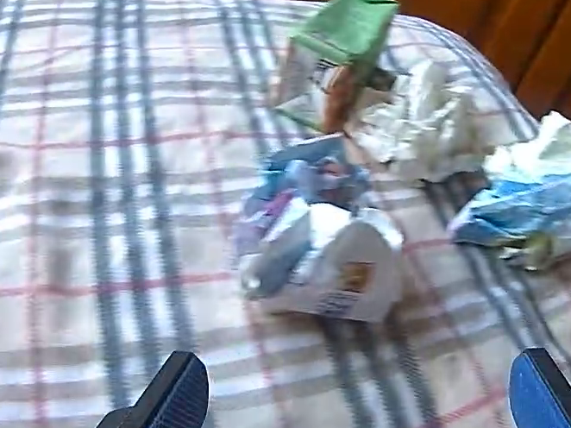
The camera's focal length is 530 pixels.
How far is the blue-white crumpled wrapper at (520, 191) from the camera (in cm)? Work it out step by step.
True span: about 4.8 cm
Edges: (493, 154), (558, 244)
Span in the image = sqrt((558 - 493)^2 + (244 - 154)^2) = 111 px
Depth = focal length * true span / span in the image = 530 * 4.8 / 111 = 22.9 cm
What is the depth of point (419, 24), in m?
0.378
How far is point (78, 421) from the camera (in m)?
0.137
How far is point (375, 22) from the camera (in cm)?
27.1
